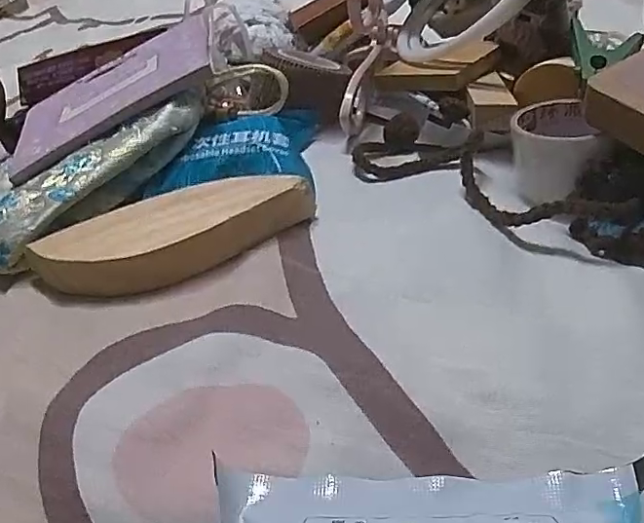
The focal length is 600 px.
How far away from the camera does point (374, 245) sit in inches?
7.50

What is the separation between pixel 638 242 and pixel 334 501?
12.9 centimetres

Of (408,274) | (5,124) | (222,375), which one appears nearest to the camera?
(222,375)

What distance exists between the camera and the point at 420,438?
5.08 inches

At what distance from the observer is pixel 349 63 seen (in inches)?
11.58

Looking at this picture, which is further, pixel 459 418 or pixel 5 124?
pixel 5 124

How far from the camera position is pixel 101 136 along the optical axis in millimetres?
226

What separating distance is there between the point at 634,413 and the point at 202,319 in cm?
12.0

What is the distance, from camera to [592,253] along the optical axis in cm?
17.8

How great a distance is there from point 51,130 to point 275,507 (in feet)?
0.654

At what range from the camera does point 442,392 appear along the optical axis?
0.139 meters

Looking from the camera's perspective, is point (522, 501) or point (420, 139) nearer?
point (522, 501)

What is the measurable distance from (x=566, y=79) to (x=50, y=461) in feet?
0.713

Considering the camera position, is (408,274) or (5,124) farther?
(5,124)

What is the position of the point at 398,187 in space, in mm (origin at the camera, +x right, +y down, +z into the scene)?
(27, -27, 218)

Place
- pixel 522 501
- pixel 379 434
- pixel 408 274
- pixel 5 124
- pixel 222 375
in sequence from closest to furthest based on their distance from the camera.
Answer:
pixel 522 501 → pixel 379 434 → pixel 222 375 → pixel 408 274 → pixel 5 124

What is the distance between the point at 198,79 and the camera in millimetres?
224

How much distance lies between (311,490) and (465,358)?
0.184ft

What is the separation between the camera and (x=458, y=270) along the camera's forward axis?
0.175m

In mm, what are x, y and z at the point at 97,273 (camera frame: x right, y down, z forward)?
(-71, 1, 181)

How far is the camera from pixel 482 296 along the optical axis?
6.45 inches

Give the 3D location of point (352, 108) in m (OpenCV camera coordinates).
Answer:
(0.011, -0.064, 0.246)

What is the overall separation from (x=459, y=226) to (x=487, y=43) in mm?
118
